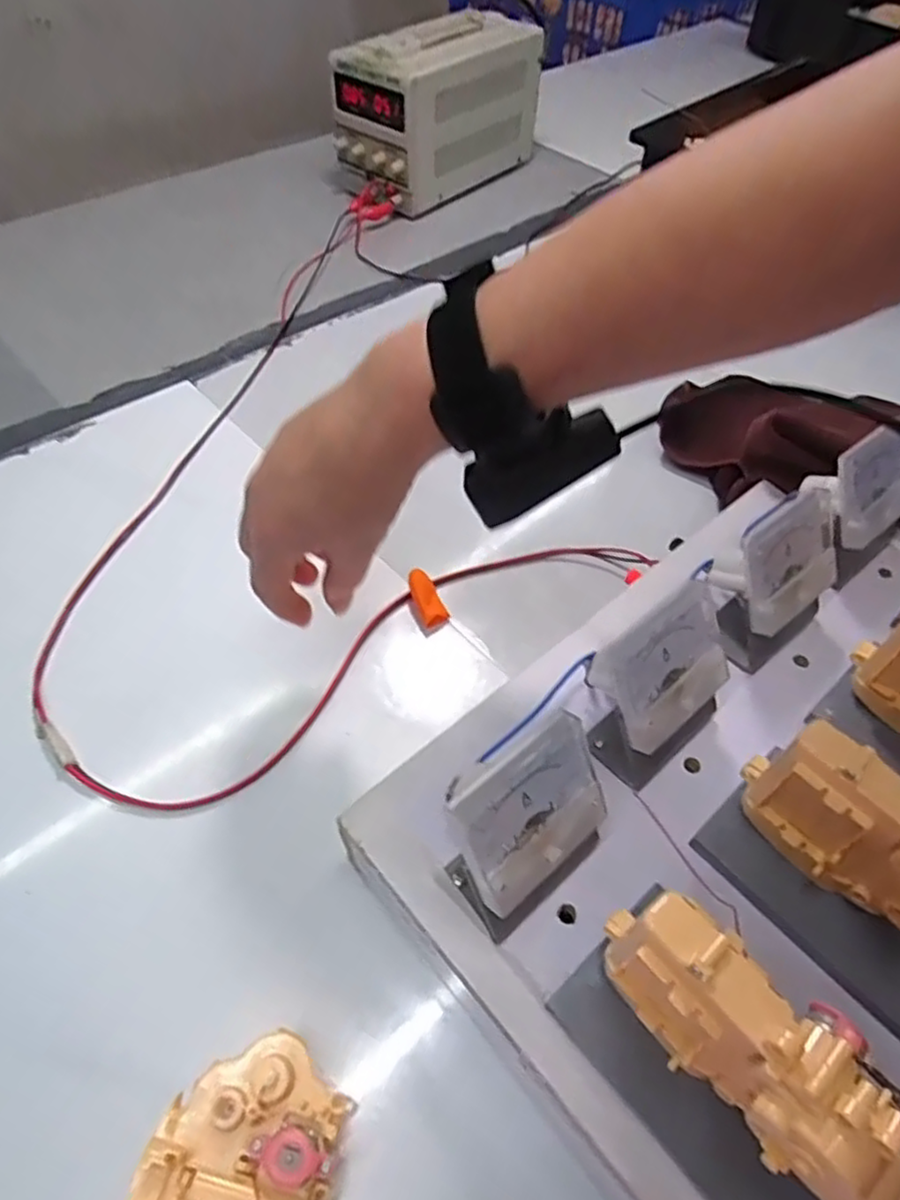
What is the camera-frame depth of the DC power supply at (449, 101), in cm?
88.0
